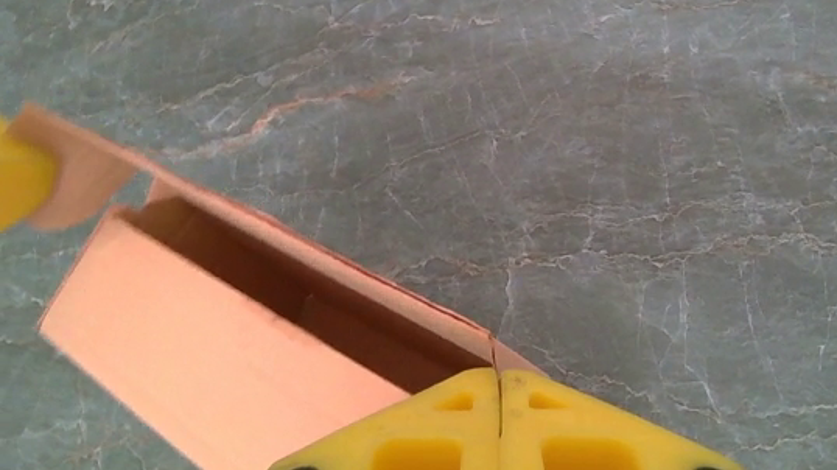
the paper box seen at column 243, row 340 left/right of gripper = Left.
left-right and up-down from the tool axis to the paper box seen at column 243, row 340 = 6.5cm left and 3.0cm down.
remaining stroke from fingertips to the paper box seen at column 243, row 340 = 4.8cm.
